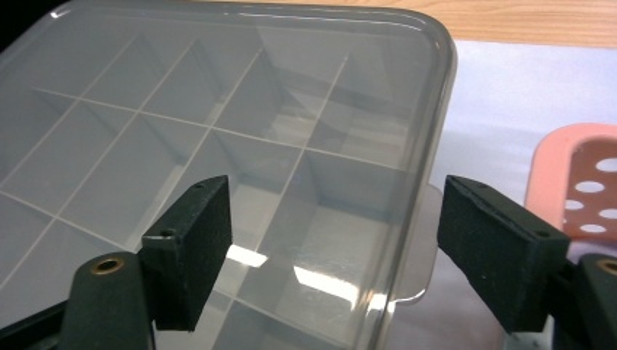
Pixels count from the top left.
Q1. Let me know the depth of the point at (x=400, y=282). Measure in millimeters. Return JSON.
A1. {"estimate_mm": 103}

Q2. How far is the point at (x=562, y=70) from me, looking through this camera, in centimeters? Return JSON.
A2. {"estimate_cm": 22.4}

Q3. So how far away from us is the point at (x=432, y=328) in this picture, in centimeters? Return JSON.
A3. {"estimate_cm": 16.0}

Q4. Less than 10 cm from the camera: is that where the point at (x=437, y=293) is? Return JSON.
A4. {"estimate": false}

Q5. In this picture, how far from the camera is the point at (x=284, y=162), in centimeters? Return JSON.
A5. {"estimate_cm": 18.2}

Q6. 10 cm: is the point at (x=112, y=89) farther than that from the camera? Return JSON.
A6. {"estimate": true}

